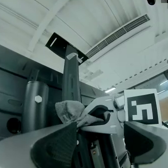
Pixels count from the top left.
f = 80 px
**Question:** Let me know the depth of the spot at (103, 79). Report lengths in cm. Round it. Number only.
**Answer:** 291

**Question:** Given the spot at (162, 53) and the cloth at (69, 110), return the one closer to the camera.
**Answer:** cloth at (69, 110)

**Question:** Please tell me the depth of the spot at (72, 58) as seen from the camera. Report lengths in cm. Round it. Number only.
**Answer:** 35

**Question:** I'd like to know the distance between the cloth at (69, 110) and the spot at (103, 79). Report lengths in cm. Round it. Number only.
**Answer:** 284

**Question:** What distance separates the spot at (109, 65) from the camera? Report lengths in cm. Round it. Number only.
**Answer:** 176

